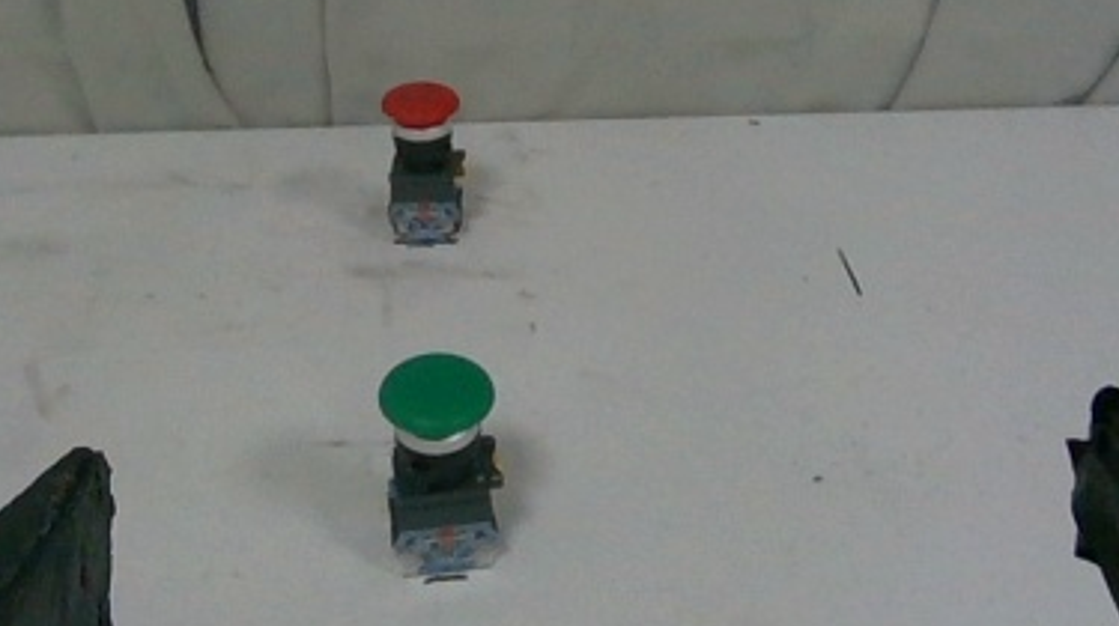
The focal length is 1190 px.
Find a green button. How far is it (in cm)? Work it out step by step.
Location: (437, 394)
Edge pixels: (389, 419), (486, 371)
Size in pixels = sqrt((486 - 389)^2 + (419 - 371)^2) = 108 px
Physical size ≈ 3.7 cm
Distance = focal length * physical size / size in pixels = 1190 * 3.7 / 108 = 40.8 cm
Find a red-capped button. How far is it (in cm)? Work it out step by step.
Location: (416, 105)
Edge pixels: (383, 105), (458, 105)
Size in pixels = 458 - 383 = 75 px
Physical size ≈ 3.7 cm
Distance = focal length * physical size / size in pixels = 1190 * 3.7 / 75 = 58.7 cm
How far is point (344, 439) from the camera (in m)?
0.485
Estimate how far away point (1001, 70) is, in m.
0.697
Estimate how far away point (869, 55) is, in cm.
69.1
